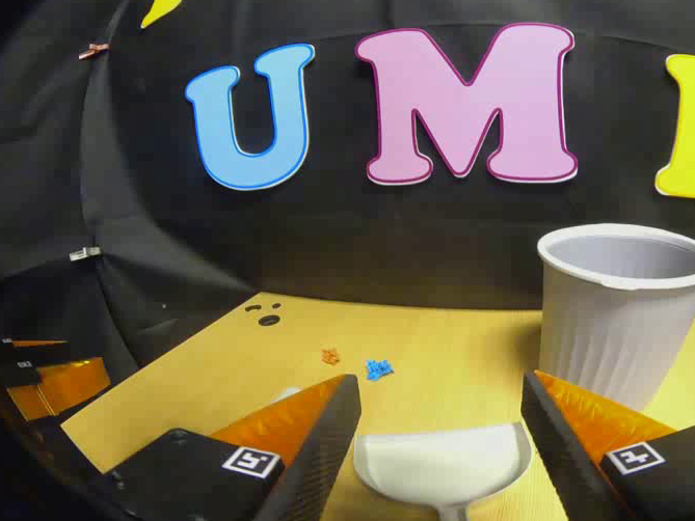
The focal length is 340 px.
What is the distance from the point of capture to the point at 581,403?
9.2 cm

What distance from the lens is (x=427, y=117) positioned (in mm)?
506

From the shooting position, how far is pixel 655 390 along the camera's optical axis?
0.240m

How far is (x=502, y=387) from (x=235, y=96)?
77.5cm

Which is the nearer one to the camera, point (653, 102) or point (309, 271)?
point (653, 102)

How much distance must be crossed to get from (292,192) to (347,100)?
0.764ft

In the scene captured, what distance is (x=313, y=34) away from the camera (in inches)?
19.66

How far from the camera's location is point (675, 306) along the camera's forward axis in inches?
7.46

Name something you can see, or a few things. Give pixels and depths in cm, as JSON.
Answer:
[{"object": "dustpan", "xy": [445, 466], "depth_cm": 30.5}]

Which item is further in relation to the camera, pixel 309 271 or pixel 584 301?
pixel 309 271

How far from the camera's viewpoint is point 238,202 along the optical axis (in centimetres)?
71.3

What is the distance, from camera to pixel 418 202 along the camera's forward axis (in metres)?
0.581

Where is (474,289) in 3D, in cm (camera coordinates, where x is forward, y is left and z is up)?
(61.8, -24.6, -6.7)

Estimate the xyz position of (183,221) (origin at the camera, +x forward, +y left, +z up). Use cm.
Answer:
(78.7, 43.4, 10.1)

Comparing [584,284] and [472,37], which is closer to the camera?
[584,284]

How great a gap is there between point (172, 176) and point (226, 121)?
23.8 centimetres

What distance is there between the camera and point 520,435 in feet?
1.040

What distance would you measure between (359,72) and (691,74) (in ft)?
2.073
